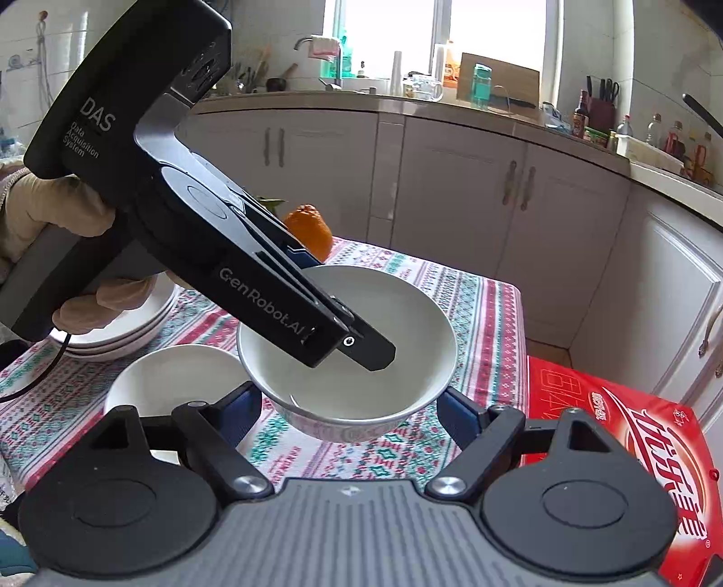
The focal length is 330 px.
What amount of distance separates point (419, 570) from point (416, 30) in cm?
178.5

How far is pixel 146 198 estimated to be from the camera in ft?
0.266

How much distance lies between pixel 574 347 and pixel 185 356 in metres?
1.250

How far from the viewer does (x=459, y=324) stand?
1.365 feet

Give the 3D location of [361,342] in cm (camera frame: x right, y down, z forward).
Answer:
(0.5, 1.4, 14.8)

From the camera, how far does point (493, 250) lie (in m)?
1.027

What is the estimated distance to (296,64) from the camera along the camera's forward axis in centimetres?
130.8

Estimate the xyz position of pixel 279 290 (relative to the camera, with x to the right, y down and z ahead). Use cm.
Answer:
(-2.0, -0.6, 9.5)

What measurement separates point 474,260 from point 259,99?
938 mm

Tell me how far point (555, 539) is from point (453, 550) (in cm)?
1.7

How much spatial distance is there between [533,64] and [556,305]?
3.628 feet

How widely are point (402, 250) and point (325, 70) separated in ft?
3.218

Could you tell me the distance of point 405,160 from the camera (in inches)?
38.52

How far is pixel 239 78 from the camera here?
1341 millimetres

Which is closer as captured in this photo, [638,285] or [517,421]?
[517,421]

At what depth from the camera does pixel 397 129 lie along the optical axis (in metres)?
0.930

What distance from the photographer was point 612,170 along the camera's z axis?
70.7cm

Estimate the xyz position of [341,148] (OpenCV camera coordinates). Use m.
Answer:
(-0.027, -0.534, 1.023)

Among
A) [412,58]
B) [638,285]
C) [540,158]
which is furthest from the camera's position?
[412,58]

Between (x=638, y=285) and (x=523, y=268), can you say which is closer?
(x=638, y=285)

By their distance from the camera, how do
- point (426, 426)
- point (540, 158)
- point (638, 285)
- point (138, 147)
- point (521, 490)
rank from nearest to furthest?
point (521, 490)
point (138, 147)
point (426, 426)
point (638, 285)
point (540, 158)

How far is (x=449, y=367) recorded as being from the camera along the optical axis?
0.477 feet

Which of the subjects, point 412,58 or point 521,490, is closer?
point 521,490
